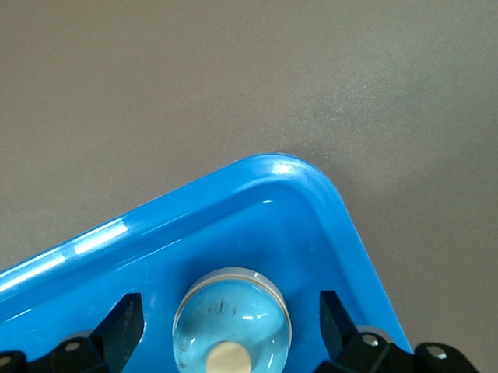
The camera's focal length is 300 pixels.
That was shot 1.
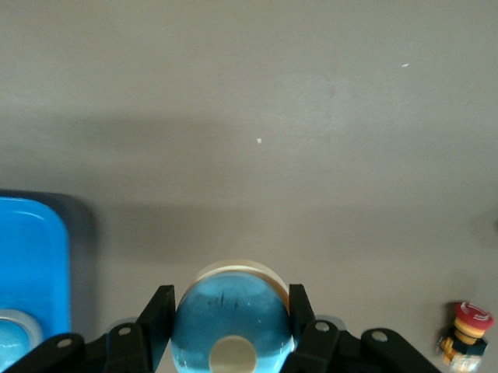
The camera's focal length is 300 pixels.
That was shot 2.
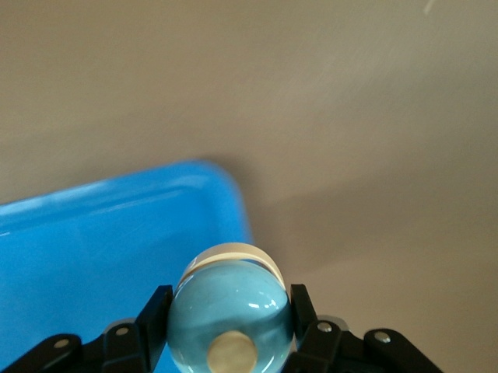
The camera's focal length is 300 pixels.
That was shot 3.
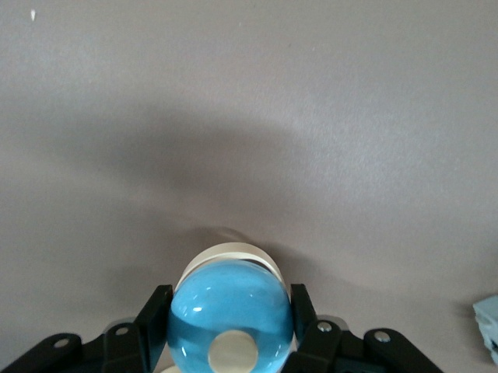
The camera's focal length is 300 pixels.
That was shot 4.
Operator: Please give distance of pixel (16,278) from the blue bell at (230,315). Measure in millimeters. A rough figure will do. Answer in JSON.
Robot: {"estimate_mm": 150}
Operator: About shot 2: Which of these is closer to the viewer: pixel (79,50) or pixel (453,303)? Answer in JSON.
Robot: {"estimate": "pixel (79,50)"}
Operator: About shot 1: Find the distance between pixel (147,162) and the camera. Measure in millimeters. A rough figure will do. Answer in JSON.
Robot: {"estimate_mm": 175}
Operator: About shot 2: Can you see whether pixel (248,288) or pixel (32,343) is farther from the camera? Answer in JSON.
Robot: {"estimate": "pixel (32,343)"}
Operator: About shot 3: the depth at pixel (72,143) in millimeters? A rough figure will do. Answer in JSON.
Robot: {"estimate_mm": 231}
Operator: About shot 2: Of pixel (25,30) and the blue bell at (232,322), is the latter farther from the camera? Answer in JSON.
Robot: {"estimate": false}
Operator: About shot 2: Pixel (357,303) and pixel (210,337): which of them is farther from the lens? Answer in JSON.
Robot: {"estimate": "pixel (357,303)"}
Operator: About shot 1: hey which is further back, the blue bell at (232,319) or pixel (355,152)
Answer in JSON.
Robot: {"estimate": "pixel (355,152)"}
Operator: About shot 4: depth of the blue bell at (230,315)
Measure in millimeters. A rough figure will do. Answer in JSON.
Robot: {"estimate_mm": 124}
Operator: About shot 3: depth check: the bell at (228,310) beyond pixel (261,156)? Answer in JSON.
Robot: {"estimate": false}
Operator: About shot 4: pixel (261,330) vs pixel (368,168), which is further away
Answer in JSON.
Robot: {"estimate": "pixel (368,168)"}
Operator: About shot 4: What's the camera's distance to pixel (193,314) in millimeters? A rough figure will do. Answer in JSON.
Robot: {"estimate_mm": 125}
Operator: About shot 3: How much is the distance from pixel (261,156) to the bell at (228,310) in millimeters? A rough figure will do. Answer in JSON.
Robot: {"estimate_mm": 142}
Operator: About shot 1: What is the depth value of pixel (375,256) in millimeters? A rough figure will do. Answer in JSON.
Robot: {"estimate_mm": 175}
